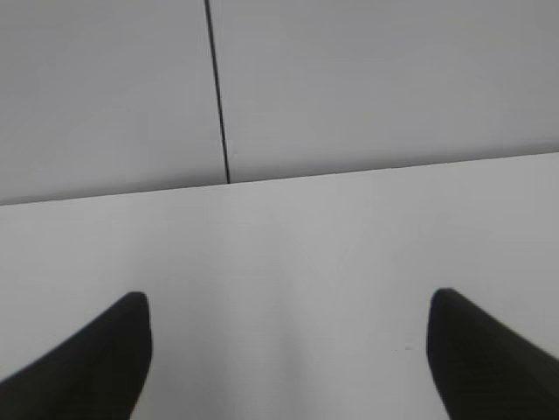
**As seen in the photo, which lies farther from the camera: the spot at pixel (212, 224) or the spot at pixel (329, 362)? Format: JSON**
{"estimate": "spot at pixel (212, 224)"}

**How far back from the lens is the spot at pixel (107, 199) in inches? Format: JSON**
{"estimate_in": 16.6}

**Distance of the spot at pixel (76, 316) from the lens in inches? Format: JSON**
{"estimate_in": 13.4}

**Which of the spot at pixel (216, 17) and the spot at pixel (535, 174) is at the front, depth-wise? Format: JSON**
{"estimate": "spot at pixel (216, 17)"}

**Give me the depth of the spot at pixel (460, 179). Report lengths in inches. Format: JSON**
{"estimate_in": 17.6}

